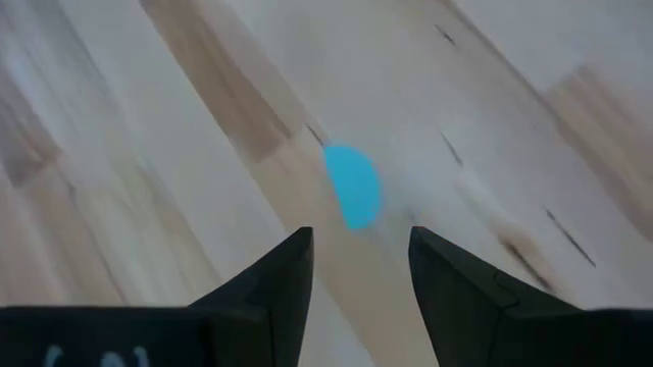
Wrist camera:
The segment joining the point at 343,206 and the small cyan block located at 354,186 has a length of 11 mm.
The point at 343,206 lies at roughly 162 mm from the camera.
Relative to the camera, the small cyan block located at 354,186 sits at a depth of 162 mm.
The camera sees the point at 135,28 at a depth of 206 mm.
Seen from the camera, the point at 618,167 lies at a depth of 138 mm.
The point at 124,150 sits 195 mm from the camera.
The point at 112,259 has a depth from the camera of 187 mm.
